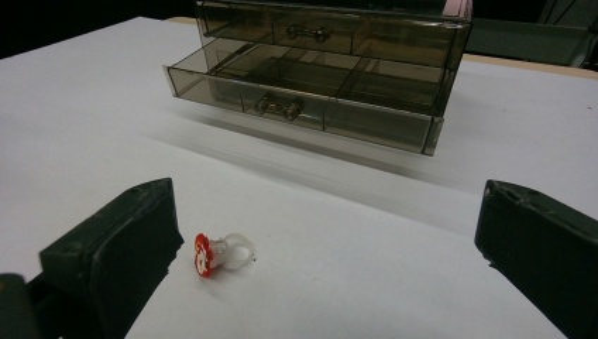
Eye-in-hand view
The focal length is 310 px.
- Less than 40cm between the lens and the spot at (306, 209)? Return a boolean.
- true
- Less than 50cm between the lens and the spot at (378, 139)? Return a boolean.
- true
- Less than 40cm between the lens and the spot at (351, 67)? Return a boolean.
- true
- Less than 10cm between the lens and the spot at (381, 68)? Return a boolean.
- false
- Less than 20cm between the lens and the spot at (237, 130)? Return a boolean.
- false
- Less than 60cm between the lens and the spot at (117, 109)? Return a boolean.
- true
